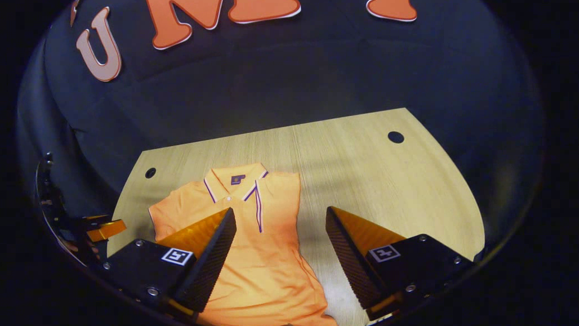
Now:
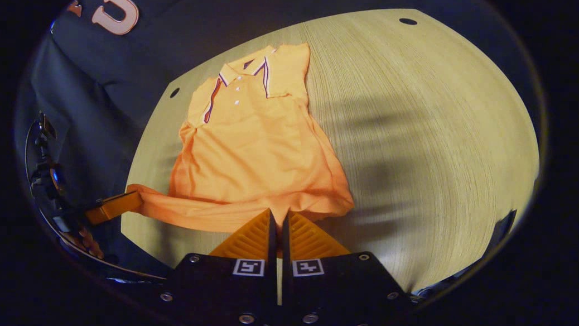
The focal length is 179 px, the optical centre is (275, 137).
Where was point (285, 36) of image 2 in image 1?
[274, 140]
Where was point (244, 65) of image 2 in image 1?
[232, 179]
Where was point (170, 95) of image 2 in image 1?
[146, 174]
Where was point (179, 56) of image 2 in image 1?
[158, 129]
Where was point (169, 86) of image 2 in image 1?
[143, 156]
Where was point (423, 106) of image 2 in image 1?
hidden
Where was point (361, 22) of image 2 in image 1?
[352, 138]
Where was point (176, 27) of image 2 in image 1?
[160, 100]
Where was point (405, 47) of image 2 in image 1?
[387, 182]
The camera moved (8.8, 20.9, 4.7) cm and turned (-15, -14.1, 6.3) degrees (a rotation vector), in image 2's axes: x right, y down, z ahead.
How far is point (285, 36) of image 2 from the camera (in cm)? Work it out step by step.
In image 1: (274, 140)
Lens distortion: too large to triangulate
Estimated depth: about 44.1 cm
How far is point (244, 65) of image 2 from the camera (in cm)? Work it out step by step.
In image 1: (232, 179)
Lens distortion: too large to triangulate
Estimated depth: about 41.8 cm
